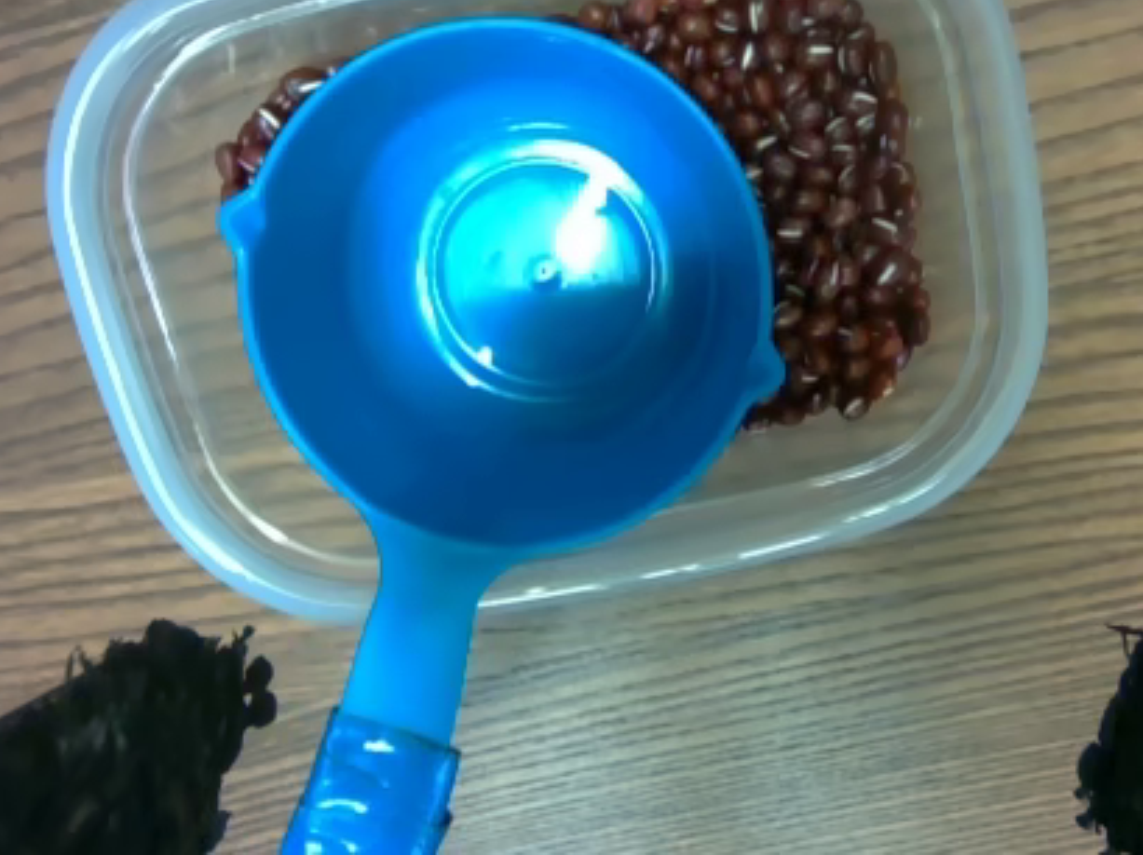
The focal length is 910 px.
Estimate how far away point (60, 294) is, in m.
0.220
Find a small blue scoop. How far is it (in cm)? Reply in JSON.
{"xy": [496, 230], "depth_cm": 18.1}
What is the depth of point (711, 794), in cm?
25.4
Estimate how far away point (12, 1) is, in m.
0.206
